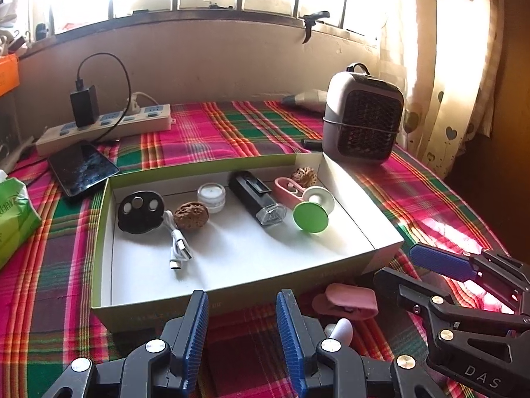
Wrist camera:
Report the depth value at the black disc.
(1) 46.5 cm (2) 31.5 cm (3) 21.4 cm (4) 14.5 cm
3

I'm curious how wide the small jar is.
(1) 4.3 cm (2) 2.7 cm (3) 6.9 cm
2

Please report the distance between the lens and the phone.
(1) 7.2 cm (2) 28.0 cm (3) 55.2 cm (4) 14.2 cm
2

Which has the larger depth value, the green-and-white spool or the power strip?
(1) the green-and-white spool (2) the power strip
2

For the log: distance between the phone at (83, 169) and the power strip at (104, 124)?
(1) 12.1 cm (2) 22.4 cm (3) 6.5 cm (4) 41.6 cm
1

